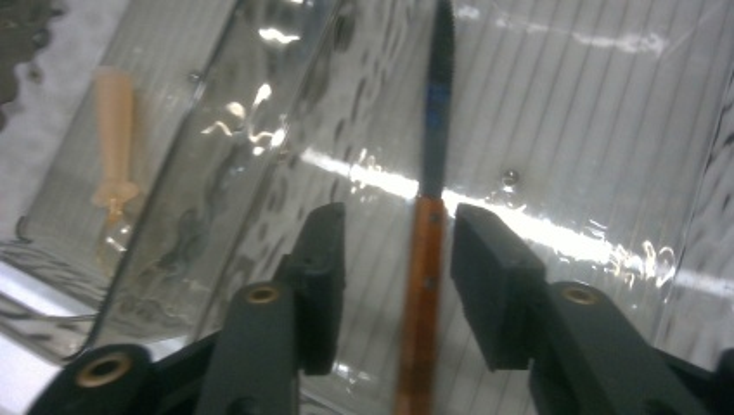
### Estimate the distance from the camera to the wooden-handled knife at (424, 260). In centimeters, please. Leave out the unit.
17.5

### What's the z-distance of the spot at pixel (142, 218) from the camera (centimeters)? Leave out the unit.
12.6

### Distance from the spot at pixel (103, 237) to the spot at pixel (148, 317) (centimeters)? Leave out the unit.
10.1

